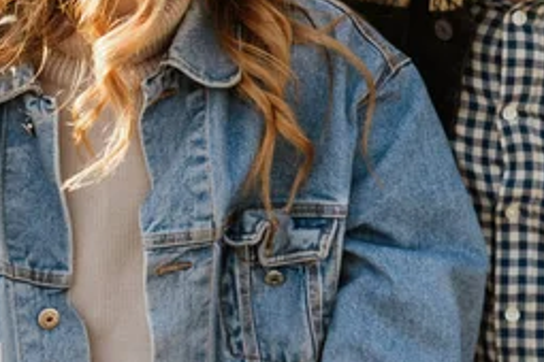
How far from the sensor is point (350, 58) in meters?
2.02

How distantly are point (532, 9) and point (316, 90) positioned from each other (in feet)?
1.23

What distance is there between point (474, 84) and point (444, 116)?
0.06 m

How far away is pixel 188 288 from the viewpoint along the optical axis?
1964mm

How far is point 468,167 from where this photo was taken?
220cm

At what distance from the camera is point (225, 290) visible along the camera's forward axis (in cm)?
202

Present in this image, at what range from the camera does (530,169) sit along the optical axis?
7.05 ft

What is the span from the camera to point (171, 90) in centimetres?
204

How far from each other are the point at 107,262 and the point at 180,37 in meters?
0.31

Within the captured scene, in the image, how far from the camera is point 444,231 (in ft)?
6.57

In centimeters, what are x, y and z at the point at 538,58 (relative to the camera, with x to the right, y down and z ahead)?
(37, -17, 218)

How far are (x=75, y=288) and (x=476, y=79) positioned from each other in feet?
2.13

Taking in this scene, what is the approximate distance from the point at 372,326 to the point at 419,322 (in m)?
0.06

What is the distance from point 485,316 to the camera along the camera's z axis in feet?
7.12

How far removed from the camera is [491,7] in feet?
7.39

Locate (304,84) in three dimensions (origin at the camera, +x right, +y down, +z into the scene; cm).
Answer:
(4, -13, 205)

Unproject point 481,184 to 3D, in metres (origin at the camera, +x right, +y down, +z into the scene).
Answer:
(0.29, 0.00, 2.18)

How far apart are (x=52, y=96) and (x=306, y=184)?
0.36m
